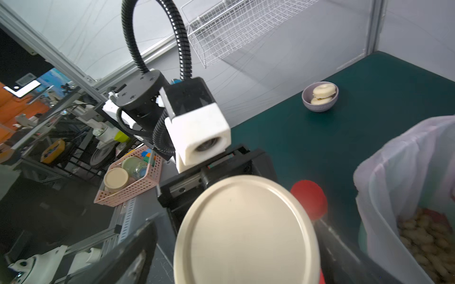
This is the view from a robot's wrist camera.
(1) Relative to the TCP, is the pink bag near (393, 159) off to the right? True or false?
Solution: True
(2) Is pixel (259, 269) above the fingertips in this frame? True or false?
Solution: False
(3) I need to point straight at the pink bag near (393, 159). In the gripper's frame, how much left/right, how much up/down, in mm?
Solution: 194 millimeters right; 21 millimeters down
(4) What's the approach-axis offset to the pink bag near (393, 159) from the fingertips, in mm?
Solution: 101 millimeters
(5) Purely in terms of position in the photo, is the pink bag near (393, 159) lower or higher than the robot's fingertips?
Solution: Higher
